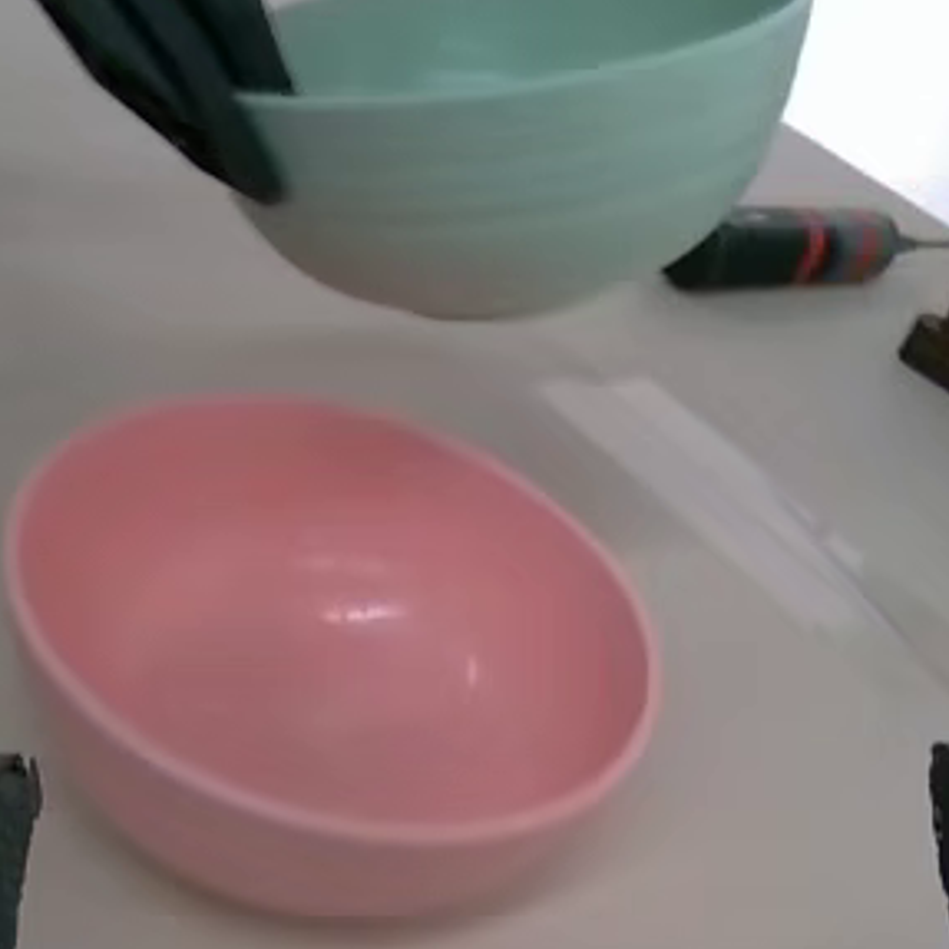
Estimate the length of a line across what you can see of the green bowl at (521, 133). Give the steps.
Physical size ≈ 11.3 cm
Endpoints: (262, 133), (772, 133)
Apparent size = 772 − 262 = 510 px
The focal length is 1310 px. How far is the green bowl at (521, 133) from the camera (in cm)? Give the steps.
Distance from the camera = focal length × physical size / apparent size = 1310 × 11.3 / 510 = 29.0 cm
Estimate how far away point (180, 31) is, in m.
0.276
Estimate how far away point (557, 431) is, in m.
0.445
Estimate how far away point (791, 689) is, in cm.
37.2
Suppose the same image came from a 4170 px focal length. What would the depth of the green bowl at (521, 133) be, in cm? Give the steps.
Distance from the camera = focal length × physical size / apparent size = 4170 × 11.3 / 510 = 92.4 cm
